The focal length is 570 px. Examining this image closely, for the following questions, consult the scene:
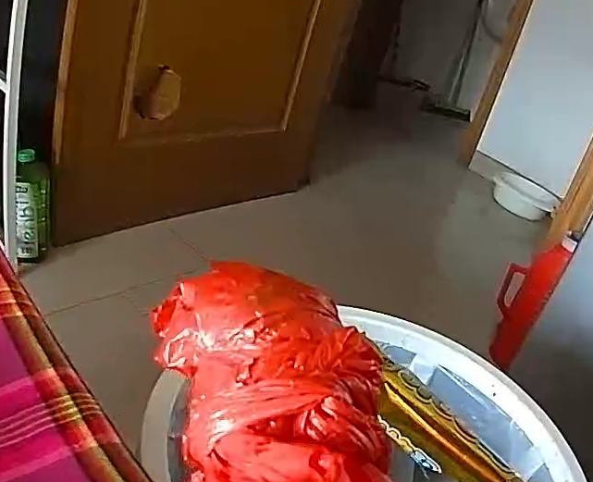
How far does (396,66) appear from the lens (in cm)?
313.5

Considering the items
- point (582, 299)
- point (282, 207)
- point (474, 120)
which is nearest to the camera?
point (582, 299)

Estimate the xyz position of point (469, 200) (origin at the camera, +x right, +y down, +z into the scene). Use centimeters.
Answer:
(66.5, -17.5, 214.9)

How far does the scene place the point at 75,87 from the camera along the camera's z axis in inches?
40.49

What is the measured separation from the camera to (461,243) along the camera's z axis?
1.750 m

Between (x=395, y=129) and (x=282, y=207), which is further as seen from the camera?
(x=395, y=129)

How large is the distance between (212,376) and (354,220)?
1.560 meters

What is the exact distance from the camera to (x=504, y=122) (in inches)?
93.02

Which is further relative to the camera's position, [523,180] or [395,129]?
[395,129]

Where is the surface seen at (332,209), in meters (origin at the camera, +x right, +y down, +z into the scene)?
(0.105, -0.094, 1.685)

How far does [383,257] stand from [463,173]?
111.8 centimetres

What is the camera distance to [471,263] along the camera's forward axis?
65.05 inches

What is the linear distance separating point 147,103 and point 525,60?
1730 millimetres

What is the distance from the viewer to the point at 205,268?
124.5 centimetres

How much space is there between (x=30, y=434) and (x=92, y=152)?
3.439ft

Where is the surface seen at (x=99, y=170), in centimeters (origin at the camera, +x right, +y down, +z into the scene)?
(-41.7, -16.3, 116.7)

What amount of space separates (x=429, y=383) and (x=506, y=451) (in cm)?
6.8

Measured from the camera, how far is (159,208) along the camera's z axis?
4.416 ft

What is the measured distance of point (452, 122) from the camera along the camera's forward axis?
10.908ft

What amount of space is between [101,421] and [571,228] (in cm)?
115.7

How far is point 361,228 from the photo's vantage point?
1635 millimetres

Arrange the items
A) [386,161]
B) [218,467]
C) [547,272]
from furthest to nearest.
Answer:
[386,161], [547,272], [218,467]
